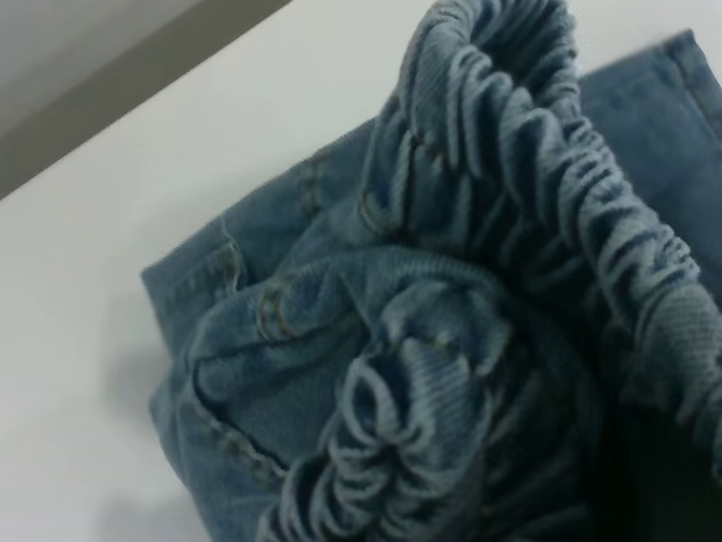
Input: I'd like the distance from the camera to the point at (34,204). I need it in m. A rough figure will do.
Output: Roughly 0.33 m.
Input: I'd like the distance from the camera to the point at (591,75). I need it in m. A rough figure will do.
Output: Roughly 0.39 m.
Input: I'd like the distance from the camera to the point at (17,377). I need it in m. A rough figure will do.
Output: Roughly 0.32 m.
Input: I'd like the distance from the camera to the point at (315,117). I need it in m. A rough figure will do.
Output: Roughly 0.36 m.
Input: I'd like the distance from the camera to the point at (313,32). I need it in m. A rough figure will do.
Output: Roughly 0.36 m.
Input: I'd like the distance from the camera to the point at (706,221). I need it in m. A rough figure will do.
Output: Roughly 0.37 m.
